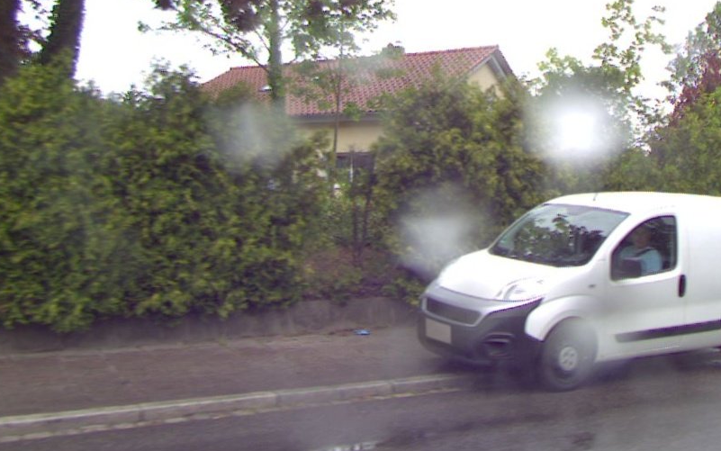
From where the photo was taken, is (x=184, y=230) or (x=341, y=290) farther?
(x=341, y=290)

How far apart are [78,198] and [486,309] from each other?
4.11 m

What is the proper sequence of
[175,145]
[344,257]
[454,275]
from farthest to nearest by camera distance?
[344,257], [175,145], [454,275]

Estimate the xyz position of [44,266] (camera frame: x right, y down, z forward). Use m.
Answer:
(-3.04, 0.38, 8.87)

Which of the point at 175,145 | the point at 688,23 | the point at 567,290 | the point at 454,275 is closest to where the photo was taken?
the point at 567,290

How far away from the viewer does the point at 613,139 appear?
13.1 m

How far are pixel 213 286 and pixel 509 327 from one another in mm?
3485

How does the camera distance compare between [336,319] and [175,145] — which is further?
[336,319]

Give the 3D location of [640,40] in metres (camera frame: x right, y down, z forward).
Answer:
(5.12, -3.24, 15.74)

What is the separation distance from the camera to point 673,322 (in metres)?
8.37

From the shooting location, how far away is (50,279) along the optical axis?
8.89m

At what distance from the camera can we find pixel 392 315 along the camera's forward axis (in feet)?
35.3

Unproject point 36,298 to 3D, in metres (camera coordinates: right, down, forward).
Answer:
(-3.11, 0.67, 8.84)

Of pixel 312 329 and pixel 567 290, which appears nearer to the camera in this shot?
pixel 567 290

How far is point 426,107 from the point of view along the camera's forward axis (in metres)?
10.9

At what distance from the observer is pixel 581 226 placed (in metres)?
9.70

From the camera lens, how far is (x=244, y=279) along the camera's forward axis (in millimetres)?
9907

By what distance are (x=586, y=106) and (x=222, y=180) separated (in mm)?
6052

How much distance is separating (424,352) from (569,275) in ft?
5.52

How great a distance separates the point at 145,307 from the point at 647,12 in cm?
1063

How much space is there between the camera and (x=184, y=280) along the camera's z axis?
9.39 metres

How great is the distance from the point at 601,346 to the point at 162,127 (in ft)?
15.9

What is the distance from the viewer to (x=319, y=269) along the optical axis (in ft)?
34.4
